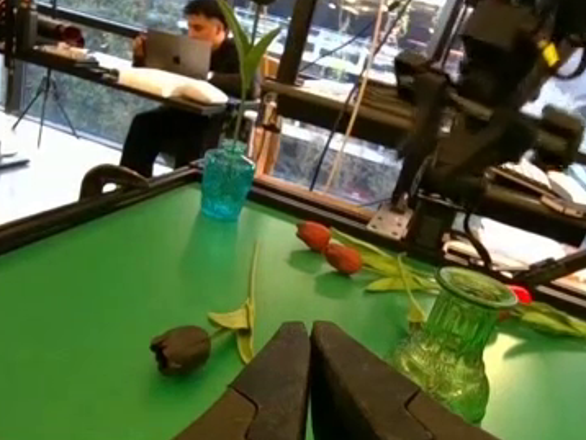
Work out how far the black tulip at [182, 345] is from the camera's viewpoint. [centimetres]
I'd estimate 39.1 centimetres.
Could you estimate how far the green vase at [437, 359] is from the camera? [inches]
Approximately 13.4 inches.
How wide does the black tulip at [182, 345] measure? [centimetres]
The black tulip at [182, 345]: about 4.3 centimetres.
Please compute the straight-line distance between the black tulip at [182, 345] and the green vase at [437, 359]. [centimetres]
Around 17.9 centimetres, point to point.
